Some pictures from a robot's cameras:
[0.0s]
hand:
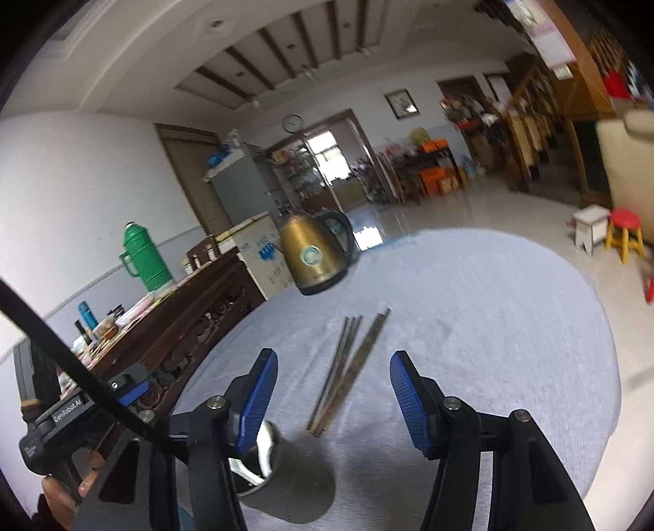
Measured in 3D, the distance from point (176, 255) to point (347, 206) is twelve feet.
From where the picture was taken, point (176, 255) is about six feet away.
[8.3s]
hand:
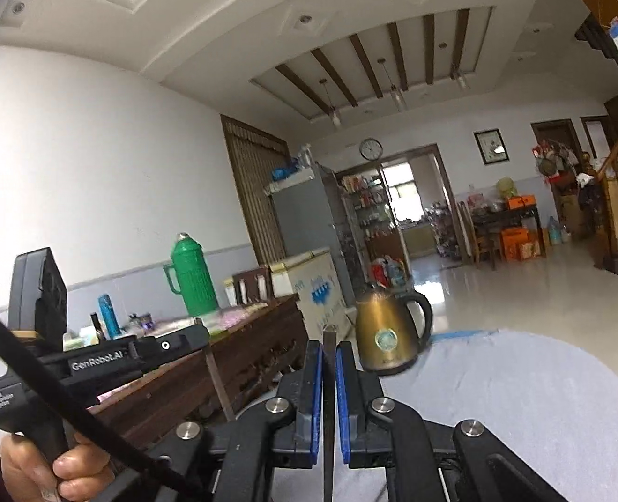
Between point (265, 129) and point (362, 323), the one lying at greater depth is point (265, 129).
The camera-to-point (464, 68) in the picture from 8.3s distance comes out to nine feet.
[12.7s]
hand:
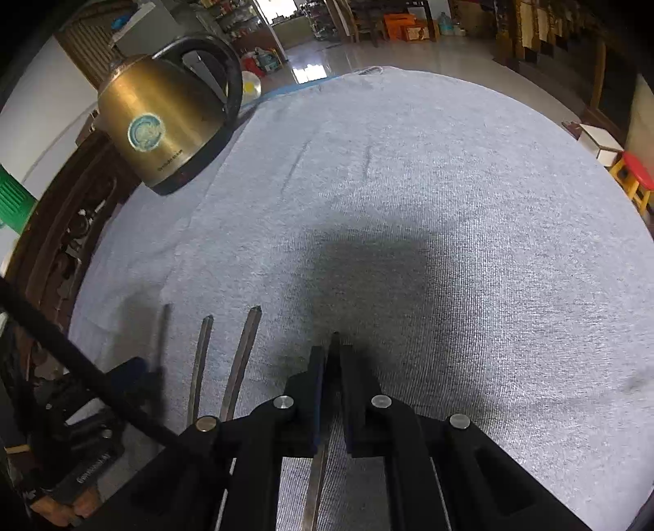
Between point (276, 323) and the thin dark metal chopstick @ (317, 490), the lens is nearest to the thin dark metal chopstick @ (317, 490).
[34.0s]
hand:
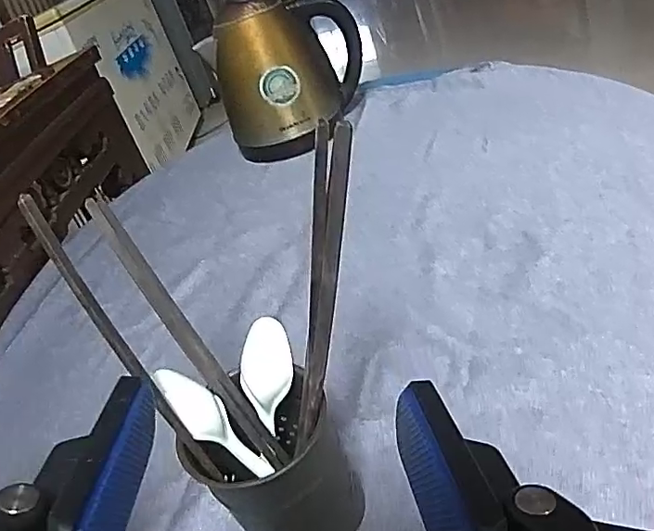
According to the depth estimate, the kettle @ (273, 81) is two feet from the camera.
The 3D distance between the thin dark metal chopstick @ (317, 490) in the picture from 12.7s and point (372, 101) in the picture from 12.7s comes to one foot.
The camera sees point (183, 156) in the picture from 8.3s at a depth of seven feet.
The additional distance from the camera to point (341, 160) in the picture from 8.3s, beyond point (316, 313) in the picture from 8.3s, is eight feet.
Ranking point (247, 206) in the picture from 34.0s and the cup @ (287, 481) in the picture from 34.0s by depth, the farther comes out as point (247, 206) in the picture from 34.0s.
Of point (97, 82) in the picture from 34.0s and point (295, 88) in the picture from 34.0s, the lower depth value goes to point (295, 88) in the picture from 34.0s.
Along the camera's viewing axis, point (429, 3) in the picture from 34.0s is eleven feet out.
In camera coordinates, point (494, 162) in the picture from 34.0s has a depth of two feet.
